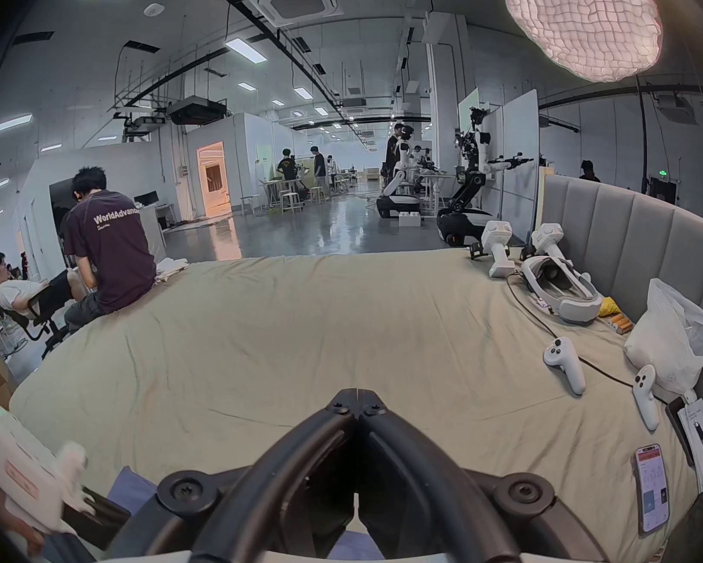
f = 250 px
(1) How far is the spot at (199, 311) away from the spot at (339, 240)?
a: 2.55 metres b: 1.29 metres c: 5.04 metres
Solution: a
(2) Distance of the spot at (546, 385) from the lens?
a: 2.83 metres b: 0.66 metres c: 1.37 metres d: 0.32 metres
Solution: d
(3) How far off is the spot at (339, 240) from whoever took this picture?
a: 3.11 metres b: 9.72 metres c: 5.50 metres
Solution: a
